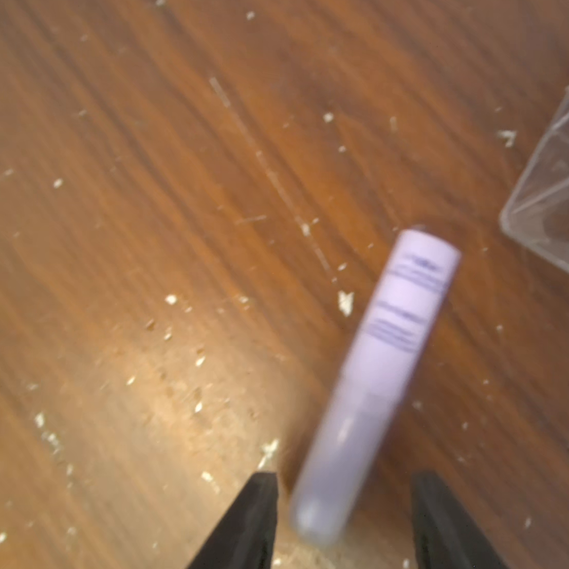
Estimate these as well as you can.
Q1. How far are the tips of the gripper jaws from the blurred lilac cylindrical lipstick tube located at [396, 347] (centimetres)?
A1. Approximately 4.1 cm.

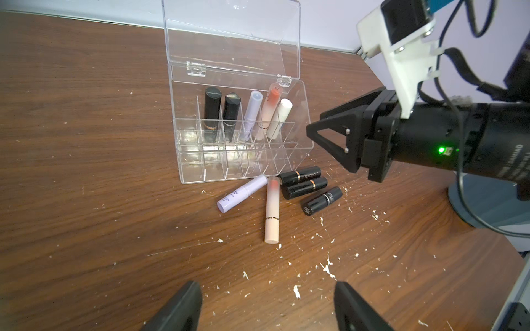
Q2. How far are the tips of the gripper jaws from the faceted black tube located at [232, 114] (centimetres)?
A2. Approximately 21.9 cm.

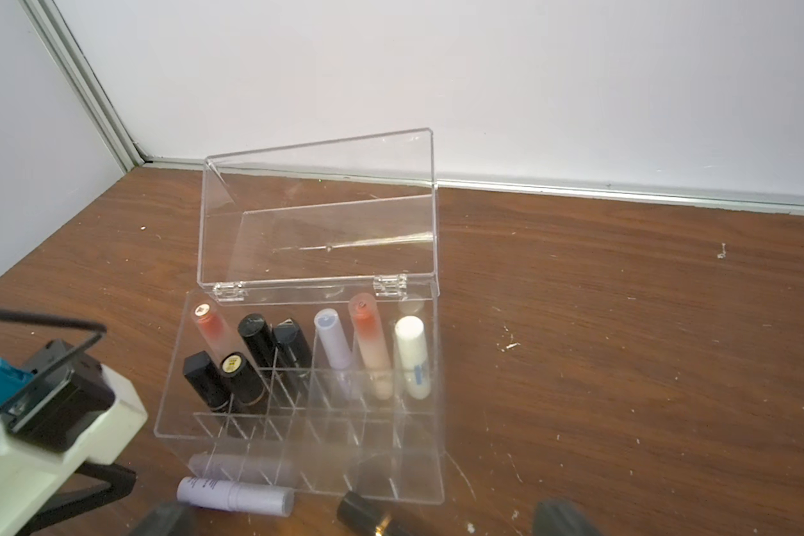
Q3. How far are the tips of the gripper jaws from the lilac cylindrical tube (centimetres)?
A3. Approximately 23.2 cm.

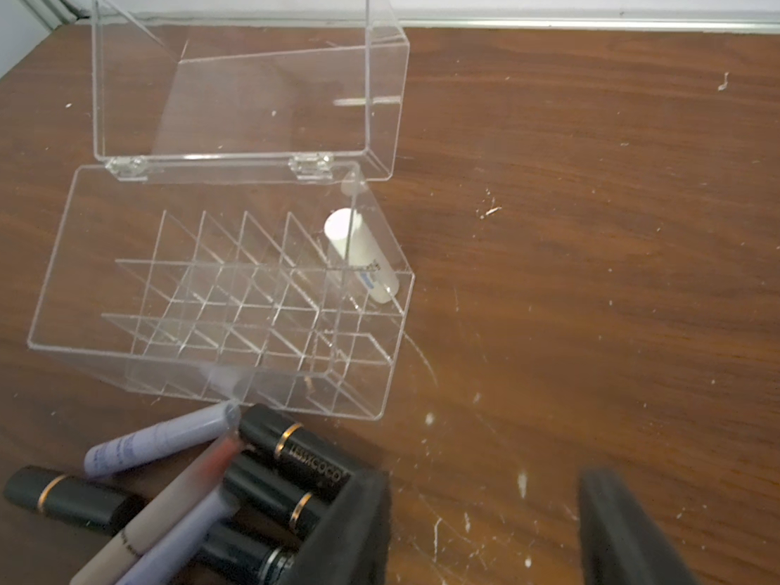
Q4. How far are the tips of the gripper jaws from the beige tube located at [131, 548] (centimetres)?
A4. Approximately 24.4 cm.

